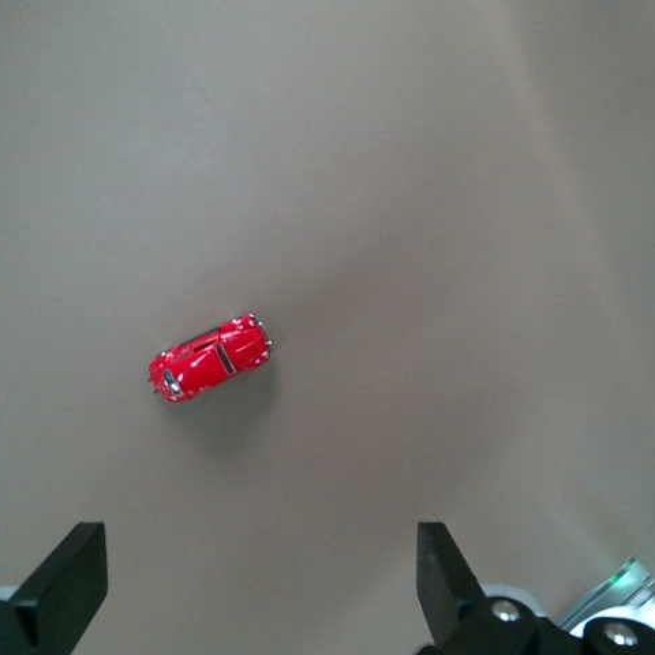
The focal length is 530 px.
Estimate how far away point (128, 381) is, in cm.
48.4
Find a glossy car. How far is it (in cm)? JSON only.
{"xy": [232, 348], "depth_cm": 46.0}
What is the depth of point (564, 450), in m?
0.556
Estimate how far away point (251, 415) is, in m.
0.506
